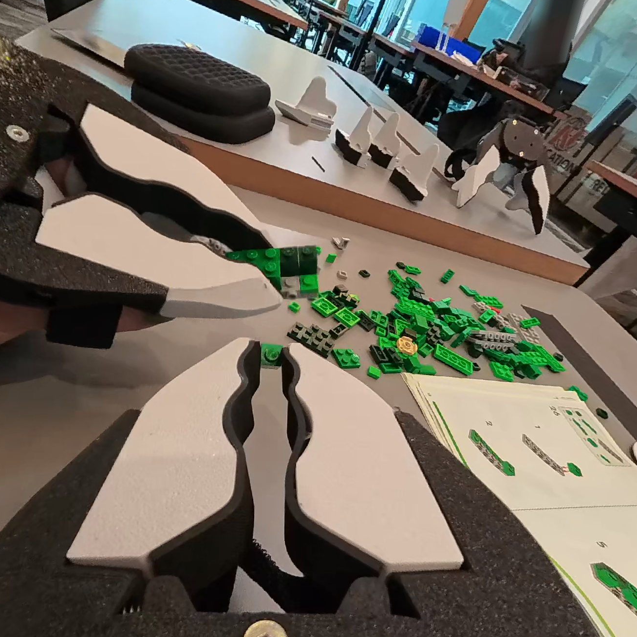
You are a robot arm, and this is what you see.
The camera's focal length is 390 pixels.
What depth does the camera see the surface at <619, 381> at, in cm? 44 centimetres
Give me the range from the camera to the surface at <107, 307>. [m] 0.13 metres
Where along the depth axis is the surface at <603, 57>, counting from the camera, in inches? 193 inches
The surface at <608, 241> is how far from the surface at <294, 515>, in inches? 99 inches
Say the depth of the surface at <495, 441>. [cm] 27 centimetres
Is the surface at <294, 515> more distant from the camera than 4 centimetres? Yes
